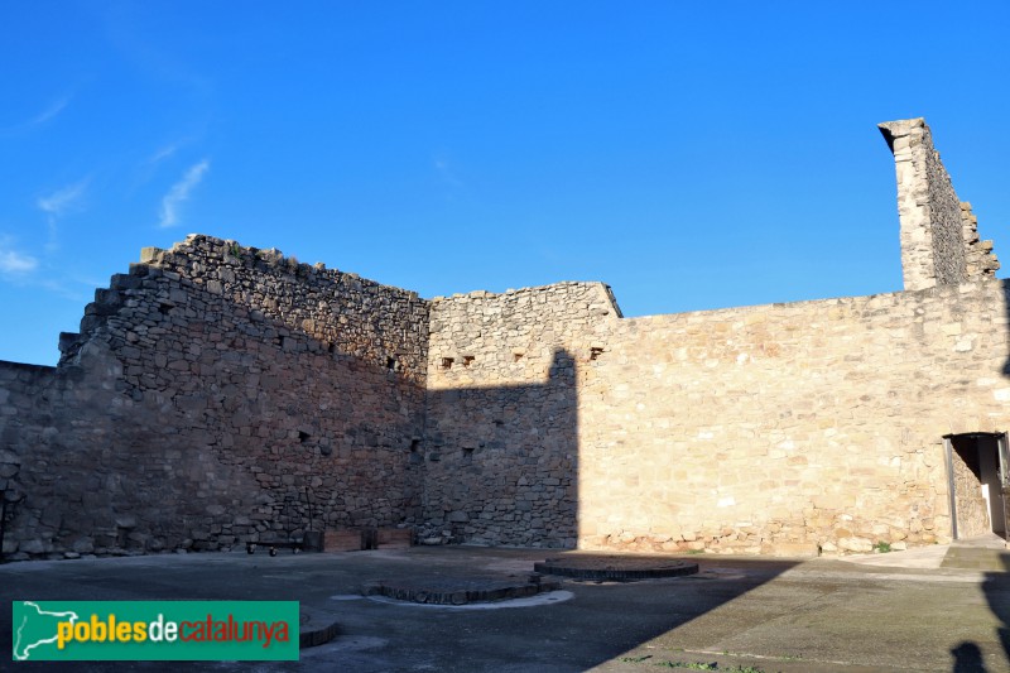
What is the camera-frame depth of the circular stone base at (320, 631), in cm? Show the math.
Opposite edges: (299, 628), (342, 628)
Actual span parallel to the image plane ≈ 26.6 cm
Span in the image = 342 - 299 = 43 px
Focal length ≈ 850 px
Depth = focal length · actual span / span in the image = 850 · 26.6 / 43 = 525.8 cm
